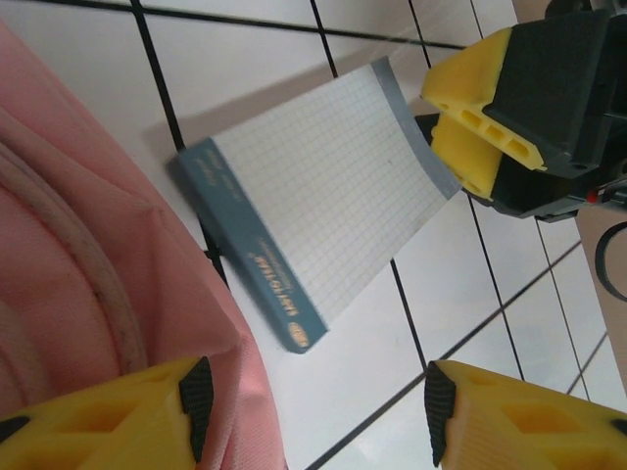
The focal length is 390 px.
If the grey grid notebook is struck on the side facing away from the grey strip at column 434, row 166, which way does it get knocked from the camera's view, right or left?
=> right
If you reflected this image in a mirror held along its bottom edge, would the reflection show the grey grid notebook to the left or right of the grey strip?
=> left
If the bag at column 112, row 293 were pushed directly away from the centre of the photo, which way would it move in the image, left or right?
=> left
